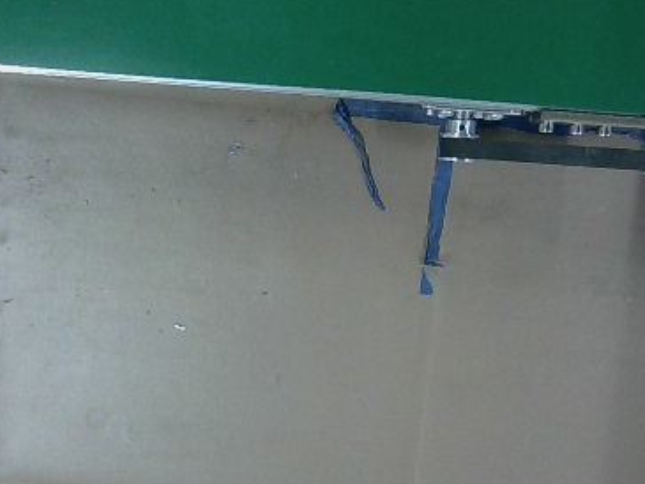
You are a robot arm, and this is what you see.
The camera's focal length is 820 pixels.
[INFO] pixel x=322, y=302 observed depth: 47.2 centimetres.
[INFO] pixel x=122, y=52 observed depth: 39.1 centimetres.
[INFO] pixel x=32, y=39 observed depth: 39.1 centimetres.
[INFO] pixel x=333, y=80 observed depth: 39.0 centimetres.
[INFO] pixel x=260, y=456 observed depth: 48.2 centimetres.
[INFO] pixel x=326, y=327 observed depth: 47.4 centimetres.
